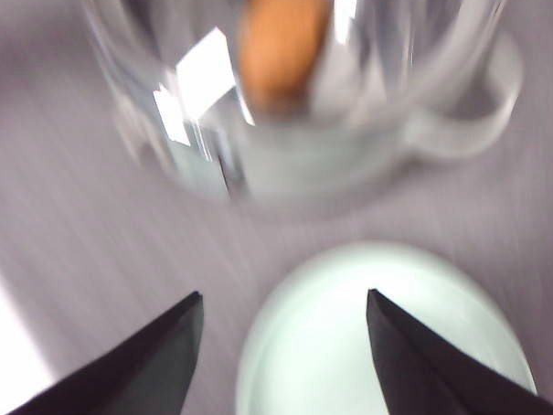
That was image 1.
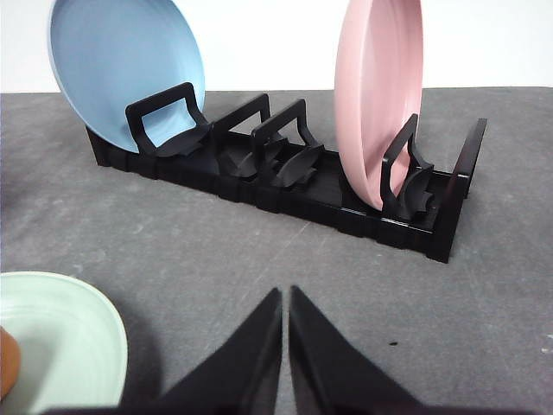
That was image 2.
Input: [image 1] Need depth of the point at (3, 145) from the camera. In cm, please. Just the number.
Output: 35.3
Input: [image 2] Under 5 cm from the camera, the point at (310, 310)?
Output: No.
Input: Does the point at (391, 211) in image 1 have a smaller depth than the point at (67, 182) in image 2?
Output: Yes.
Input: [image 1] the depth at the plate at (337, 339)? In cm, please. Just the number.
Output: 30.8
